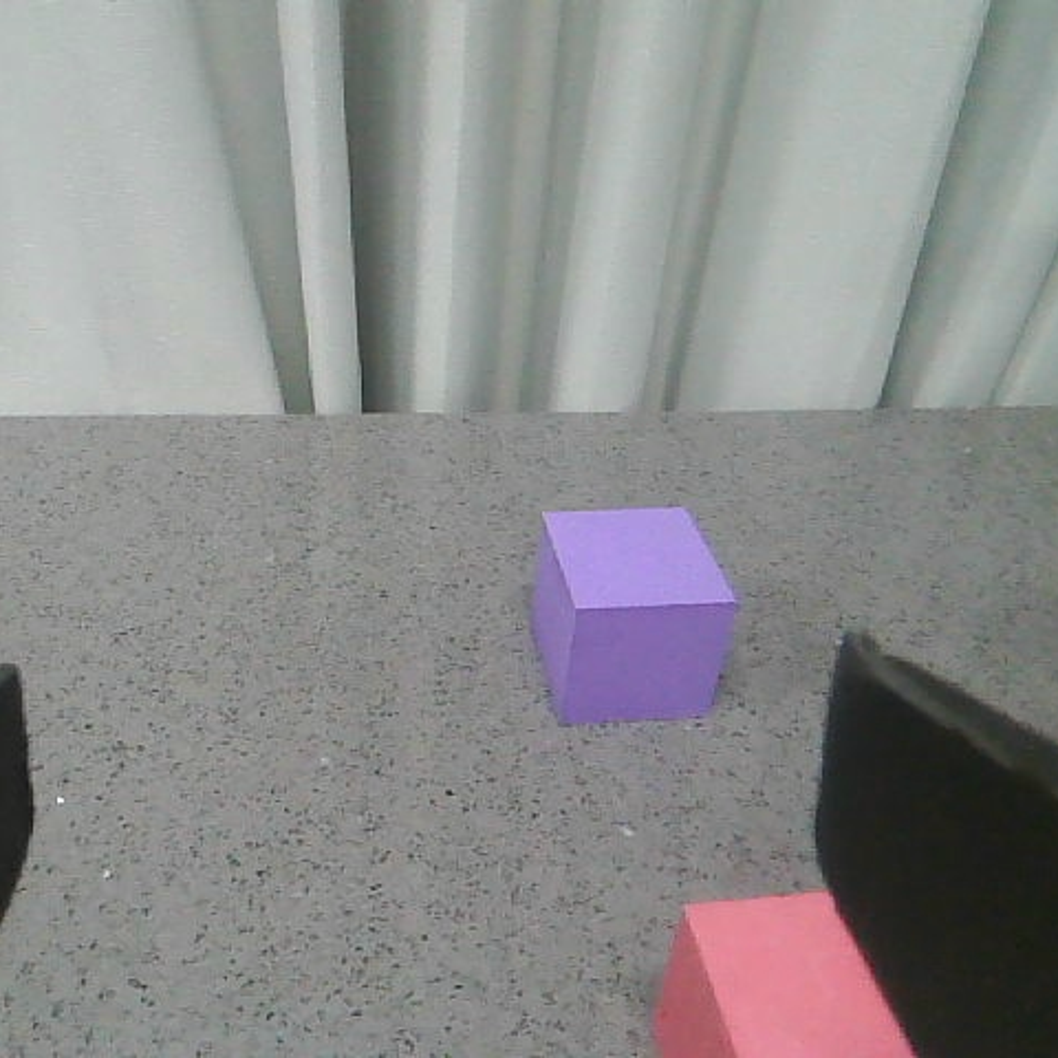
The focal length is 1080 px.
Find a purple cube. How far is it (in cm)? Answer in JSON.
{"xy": [633, 600], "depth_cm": 39.3}
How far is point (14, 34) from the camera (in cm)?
50.2
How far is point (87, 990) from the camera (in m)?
0.33
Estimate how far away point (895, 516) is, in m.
0.55
